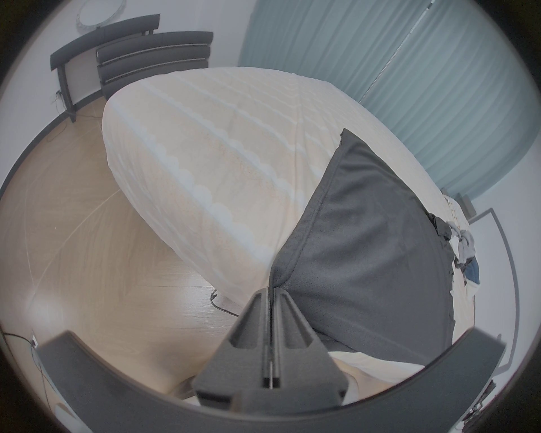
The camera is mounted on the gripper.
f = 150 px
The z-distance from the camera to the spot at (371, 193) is 7.9 inches.
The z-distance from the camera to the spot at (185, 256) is 8.8 inches.
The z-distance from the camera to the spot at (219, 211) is 5.3 inches.
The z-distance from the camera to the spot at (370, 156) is 10.0 inches.
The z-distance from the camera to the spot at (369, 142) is 14.6 inches.
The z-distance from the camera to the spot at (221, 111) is 7.9 inches.
